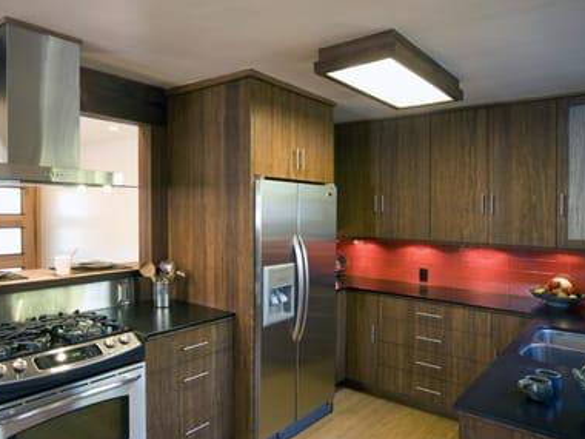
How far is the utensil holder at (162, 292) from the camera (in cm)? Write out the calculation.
Endpoints: (162, 280), (161, 308)
Physical span ≈ 18.4 cm
Span in the image = √((162 − 161)² + (308 − 280)²) = 28 px
Focal length ≈ 440 px
Distance = focal length × physical span ÷ span in the image = 440 × 18.4 ÷ 28 = 289.1 cm
